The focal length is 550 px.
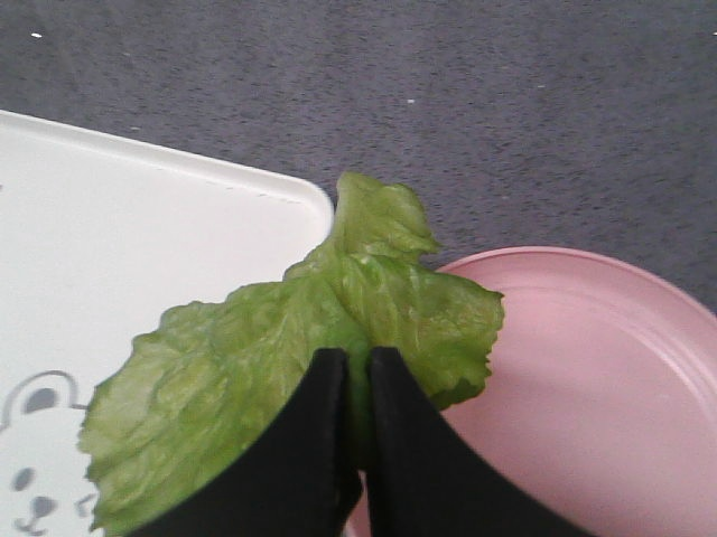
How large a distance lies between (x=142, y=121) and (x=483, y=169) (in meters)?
0.249

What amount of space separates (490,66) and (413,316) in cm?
33.7

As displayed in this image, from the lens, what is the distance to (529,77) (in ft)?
1.402

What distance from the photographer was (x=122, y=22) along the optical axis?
49.1 cm

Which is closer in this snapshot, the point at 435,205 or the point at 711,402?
the point at 711,402

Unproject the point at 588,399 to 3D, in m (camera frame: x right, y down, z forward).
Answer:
(0.113, 0.073, 0.273)

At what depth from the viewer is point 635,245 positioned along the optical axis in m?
0.332

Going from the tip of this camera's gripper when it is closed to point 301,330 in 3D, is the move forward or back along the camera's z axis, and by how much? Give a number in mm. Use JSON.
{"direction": "forward", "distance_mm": 20}

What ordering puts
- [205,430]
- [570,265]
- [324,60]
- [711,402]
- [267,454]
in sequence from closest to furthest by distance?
[267,454]
[205,430]
[711,402]
[570,265]
[324,60]

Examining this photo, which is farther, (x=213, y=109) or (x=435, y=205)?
(x=213, y=109)

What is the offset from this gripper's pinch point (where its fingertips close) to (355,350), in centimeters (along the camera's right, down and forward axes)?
(0.0, -0.7, 0.9)

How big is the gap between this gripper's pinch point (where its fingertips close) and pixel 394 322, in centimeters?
3.5

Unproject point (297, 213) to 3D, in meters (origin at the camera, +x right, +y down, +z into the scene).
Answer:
(-0.037, -0.024, 0.349)

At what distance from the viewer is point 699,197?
353mm

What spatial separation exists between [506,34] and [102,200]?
338 millimetres

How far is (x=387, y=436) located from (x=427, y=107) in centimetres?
35.7

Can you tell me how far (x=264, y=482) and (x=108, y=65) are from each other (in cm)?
46.6

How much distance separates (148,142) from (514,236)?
0.262 meters

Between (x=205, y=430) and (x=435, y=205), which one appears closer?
(x=205, y=430)

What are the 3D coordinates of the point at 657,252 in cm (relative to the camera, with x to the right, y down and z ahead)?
(17.7, 0.1, 32.9)

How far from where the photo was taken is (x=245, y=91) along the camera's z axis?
0.429 metres

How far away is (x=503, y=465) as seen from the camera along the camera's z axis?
0.258 meters

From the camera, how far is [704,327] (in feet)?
0.898

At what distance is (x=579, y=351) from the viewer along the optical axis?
0.936ft

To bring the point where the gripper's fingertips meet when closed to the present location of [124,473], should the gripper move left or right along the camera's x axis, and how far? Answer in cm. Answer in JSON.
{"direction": "left", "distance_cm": 5.6}

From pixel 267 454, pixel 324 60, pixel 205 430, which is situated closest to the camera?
pixel 267 454

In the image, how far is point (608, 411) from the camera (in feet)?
0.887
